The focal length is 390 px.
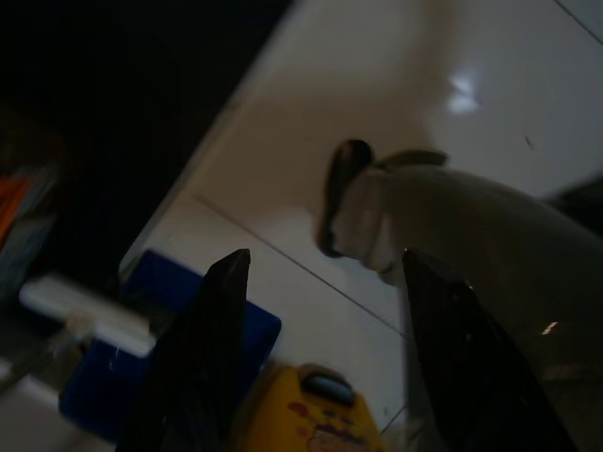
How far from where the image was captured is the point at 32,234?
537 mm

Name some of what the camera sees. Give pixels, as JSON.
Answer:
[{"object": "blue box", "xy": [117, 379]}]

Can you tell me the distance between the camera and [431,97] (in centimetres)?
60.4

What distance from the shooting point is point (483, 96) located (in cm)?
61.2

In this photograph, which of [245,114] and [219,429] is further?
[245,114]

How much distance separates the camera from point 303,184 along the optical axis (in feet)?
2.027

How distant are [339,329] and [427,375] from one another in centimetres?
60.8

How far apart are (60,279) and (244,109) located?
36.3 cm

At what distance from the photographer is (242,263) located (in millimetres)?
104

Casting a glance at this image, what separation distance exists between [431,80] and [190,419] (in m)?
0.631

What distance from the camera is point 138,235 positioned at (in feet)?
1.999

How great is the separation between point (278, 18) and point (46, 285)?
50.3 cm

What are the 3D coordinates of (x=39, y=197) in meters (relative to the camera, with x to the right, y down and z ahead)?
(-0.355, -0.037, 0.509)

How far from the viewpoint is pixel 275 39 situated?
0.567 meters

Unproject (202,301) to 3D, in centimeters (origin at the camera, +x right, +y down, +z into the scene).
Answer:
(-2.2, 1.7, 8.3)

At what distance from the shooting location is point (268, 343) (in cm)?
64.8

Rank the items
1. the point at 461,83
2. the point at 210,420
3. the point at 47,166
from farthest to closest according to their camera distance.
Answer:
1. the point at 461,83
2. the point at 47,166
3. the point at 210,420
